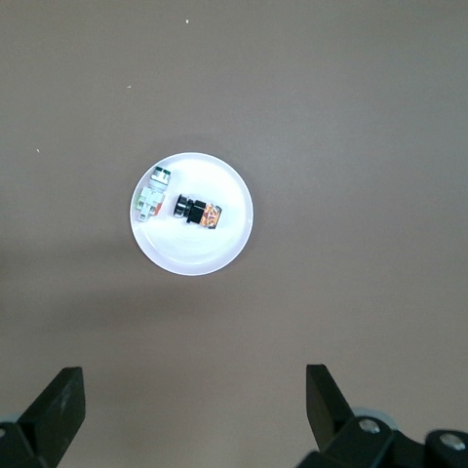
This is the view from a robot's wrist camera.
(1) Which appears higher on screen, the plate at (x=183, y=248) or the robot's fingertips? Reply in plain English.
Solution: The plate at (x=183, y=248) is higher in the picture.
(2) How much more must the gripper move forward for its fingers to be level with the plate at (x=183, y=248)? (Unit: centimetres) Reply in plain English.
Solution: In the pointing direction, the distance still to close between the jaws and the plate at (x=183, y=248) is 42.4 centimeters.
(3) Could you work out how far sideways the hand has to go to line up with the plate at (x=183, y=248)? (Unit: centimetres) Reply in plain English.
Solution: With respect to the gripper tips, the lateral displacement of the plate at (x=183, y=248) is 4.1 centimeters left.
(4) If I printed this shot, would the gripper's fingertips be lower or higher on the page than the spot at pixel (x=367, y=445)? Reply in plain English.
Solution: The gripper's fingertips are higher in the shot.
